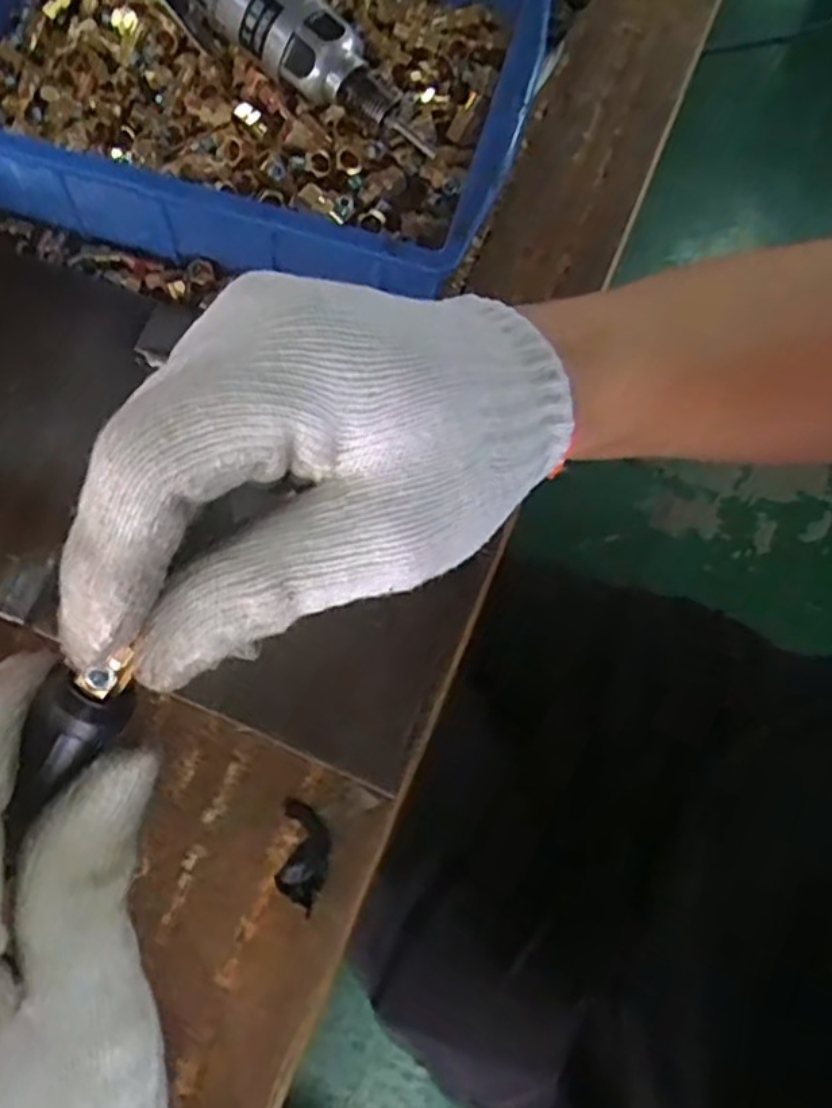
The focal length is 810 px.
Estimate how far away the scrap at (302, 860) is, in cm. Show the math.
Endpoints: (310, 805), (297, 906)
Real size ≈ 4.3 cm
Apparent size = √((310 − 297)² + (906 − 805)²) = 102 px
Depth = focal length × real size / apparent size = 810 × 4.3 / 102 = 34.1 cm
